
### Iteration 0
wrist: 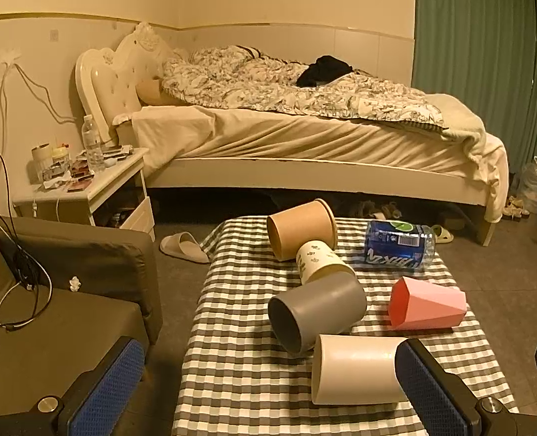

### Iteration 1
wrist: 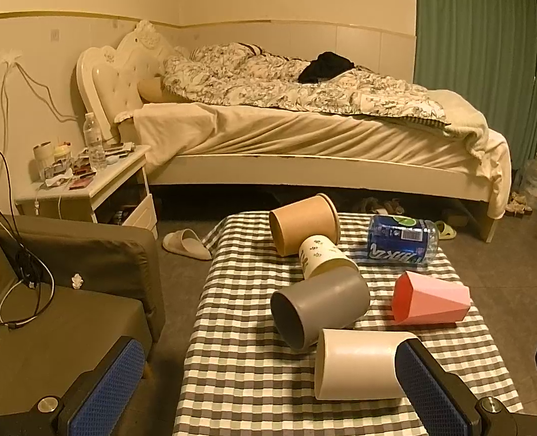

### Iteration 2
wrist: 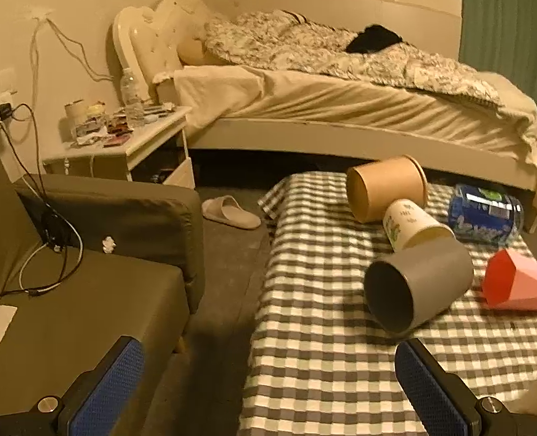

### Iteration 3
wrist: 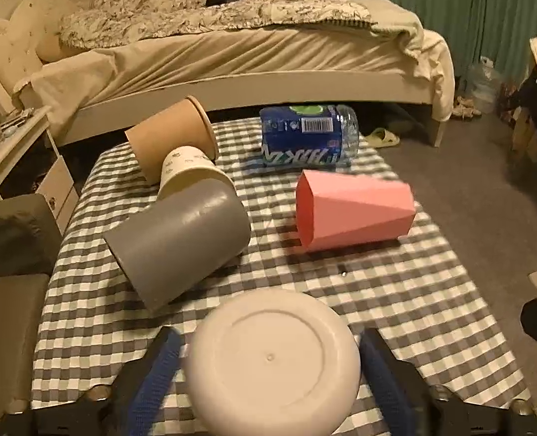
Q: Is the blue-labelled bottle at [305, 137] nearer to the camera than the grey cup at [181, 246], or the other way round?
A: grey cup
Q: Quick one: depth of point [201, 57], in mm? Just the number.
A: 1043
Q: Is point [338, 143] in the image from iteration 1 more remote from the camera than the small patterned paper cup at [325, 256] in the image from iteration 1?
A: Yes
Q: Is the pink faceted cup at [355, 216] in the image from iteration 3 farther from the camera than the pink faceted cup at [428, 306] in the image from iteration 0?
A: No
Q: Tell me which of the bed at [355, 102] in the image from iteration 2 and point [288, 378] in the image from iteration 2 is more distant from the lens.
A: bed at [355, 102] in the image from iteration 2
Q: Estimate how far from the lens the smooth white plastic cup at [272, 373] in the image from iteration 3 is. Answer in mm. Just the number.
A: 96
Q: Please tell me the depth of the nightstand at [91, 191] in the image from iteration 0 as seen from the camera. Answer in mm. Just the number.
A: 846
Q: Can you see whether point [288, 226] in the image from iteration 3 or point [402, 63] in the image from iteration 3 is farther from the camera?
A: point [402, 63] in the image from iteration 3
